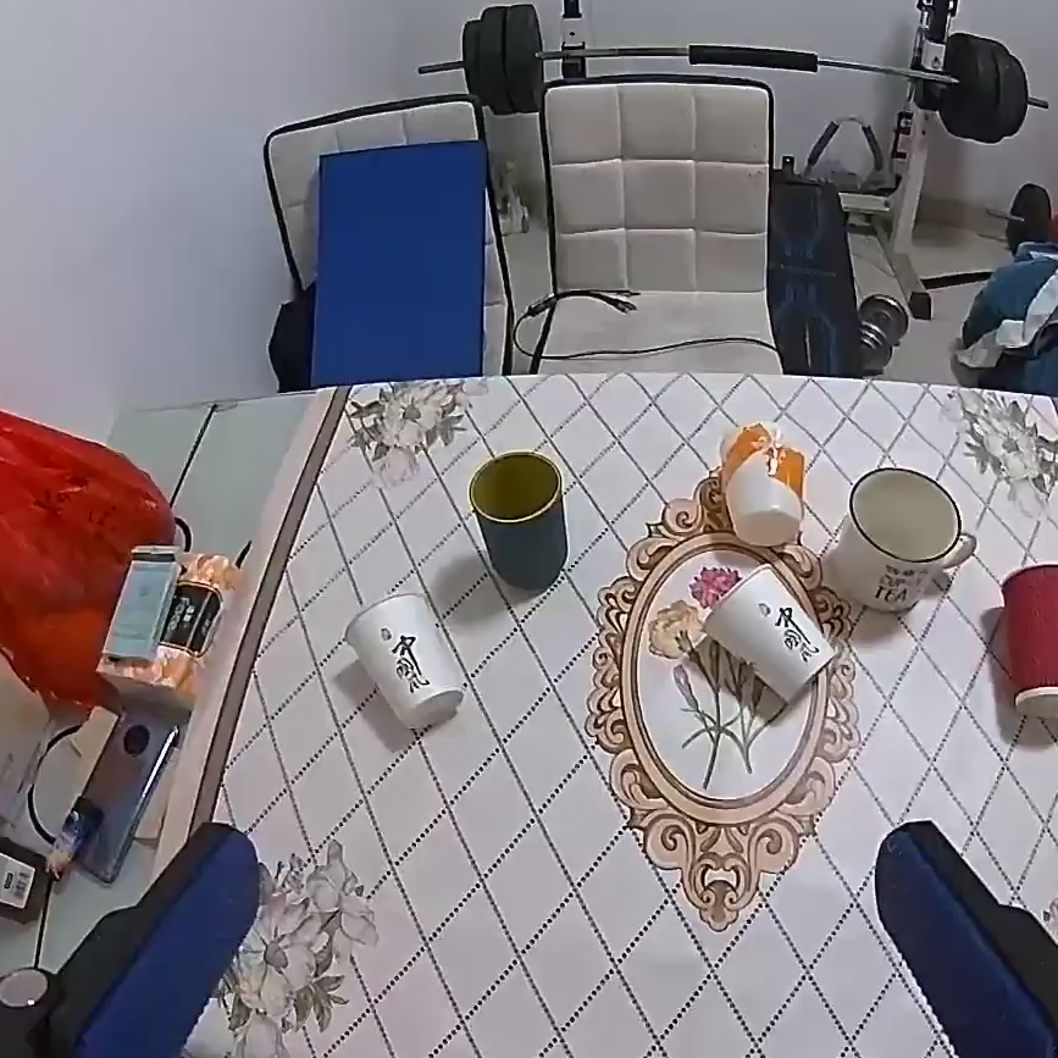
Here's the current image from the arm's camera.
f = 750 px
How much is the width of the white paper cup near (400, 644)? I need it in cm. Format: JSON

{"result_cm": 6}

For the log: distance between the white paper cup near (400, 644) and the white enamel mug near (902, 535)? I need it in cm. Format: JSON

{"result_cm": 39}

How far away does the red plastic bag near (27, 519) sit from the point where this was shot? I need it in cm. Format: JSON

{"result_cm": 53}

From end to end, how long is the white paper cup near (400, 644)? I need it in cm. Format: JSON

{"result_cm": 10}

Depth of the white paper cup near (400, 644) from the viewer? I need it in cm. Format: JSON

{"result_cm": 54}

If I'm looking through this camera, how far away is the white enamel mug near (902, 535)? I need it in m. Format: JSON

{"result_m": 0.53}

